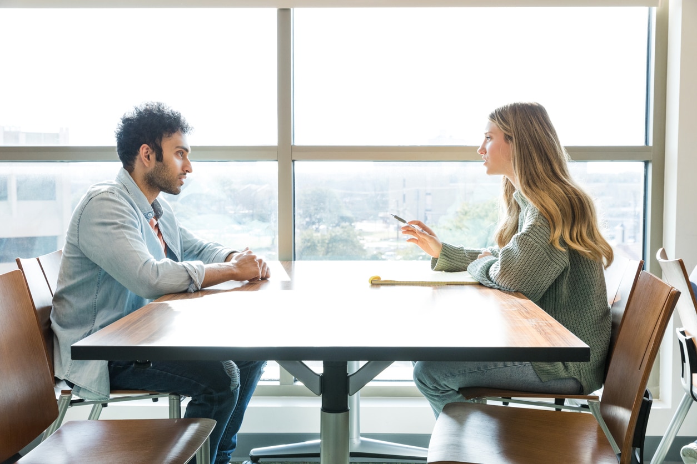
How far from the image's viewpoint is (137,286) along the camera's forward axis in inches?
64.4

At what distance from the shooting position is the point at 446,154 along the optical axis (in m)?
2.61

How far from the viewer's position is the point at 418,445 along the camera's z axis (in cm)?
260

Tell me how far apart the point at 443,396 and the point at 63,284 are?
1.16 meters

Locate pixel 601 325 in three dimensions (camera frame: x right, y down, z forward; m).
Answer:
(0.71, 0.26, 1.64)

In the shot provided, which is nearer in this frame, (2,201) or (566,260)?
(566,260)

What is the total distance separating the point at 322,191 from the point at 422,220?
0.49m

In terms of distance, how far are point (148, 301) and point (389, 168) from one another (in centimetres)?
123

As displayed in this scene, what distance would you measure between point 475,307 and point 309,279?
66 cm

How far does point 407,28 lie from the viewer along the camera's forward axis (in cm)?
264

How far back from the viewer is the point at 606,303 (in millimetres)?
1679

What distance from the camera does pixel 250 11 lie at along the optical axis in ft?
8.66

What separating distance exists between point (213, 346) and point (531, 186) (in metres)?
1.16

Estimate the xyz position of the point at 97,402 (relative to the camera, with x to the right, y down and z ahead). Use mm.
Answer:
(-727, 493, 1680)

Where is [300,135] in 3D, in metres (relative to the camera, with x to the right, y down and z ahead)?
(-0.22, -0.45, 2.67)

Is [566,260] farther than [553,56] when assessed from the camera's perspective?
No

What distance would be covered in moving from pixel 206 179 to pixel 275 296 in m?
1.26

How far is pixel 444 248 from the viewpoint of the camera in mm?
2070

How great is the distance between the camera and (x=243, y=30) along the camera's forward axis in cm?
266

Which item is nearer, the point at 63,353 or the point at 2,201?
the point at 63,353

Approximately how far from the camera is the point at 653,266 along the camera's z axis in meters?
2.57
